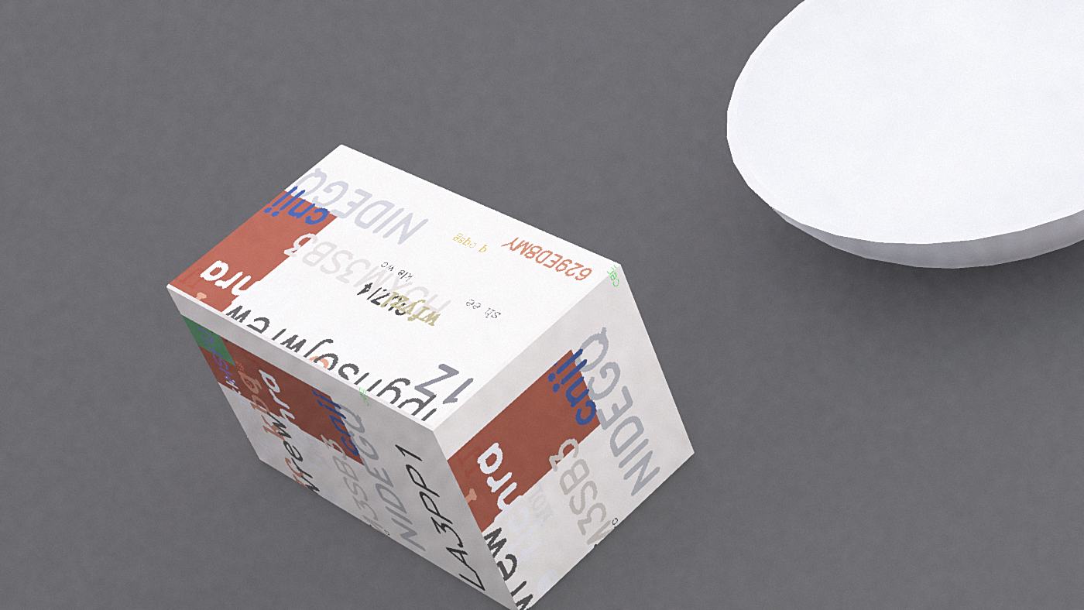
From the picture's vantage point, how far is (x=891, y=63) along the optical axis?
79.7cm

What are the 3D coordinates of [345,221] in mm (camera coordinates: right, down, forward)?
(-56, -24, 721)

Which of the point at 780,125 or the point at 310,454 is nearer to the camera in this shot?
the point at 310,454

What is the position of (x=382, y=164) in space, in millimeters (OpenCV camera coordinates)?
(-47, -41, 736)

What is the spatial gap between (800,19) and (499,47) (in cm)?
14.8

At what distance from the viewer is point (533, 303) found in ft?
2.179

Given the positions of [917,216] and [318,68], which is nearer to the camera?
[917,216]

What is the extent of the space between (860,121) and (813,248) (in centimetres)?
5.1

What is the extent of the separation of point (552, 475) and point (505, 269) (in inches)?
2.25

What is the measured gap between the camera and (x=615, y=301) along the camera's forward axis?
26.35 inches

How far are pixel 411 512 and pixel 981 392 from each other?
160mm

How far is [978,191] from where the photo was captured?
75.1cm

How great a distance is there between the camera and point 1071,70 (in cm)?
77.9

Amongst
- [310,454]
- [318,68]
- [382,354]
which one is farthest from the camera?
[318,68]

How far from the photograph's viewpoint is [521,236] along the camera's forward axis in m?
0.688

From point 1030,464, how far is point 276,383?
20.9 cm

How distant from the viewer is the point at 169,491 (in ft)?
2.534

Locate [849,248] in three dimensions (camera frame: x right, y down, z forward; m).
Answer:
(0.086, -0.016, 0.708)

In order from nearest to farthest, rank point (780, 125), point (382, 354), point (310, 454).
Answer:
point (382, 354) → point (310, 454) → point (780, 125)

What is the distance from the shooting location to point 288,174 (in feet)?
2.901

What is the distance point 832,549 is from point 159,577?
0.675 feet

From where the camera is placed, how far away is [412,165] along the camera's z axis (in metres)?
0.864
